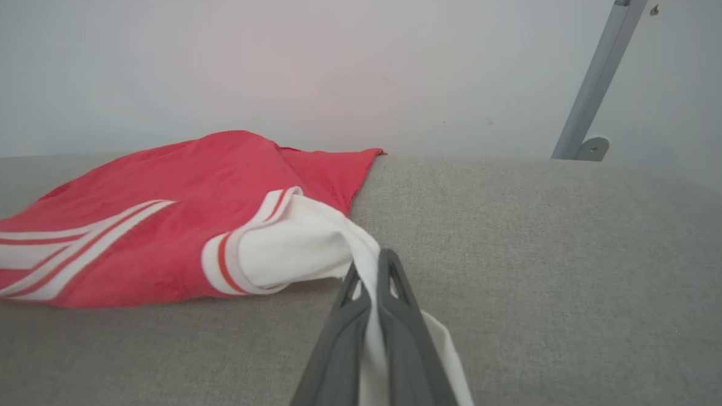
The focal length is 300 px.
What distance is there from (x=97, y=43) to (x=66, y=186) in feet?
0.681

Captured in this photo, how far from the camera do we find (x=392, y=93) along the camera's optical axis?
39.2 cm

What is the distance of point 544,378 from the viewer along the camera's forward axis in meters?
0.159

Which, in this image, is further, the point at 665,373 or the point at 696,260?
the point at 696,260

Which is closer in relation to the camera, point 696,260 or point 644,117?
point 696,260

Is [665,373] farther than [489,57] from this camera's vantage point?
No

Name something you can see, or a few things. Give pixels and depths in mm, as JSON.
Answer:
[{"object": "pale wall", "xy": [283, 62], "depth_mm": 379}, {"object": "grey metal post", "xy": [595, 80], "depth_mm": 383}]

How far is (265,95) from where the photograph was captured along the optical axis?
412mm

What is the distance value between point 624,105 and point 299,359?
52.0 centimetres

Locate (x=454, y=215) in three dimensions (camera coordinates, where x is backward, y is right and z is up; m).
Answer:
(-0.243, 0.076, -0.011)

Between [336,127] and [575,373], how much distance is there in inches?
14.83

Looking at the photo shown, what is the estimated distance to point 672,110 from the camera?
40.0 cm

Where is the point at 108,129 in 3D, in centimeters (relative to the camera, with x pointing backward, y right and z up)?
(-48.3, -40.9, 11.9)

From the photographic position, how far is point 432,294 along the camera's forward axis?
0.647 feet

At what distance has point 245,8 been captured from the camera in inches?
13.40

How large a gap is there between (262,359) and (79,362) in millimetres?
129

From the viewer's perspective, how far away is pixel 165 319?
8.09 inches

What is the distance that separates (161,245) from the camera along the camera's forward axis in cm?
22.0
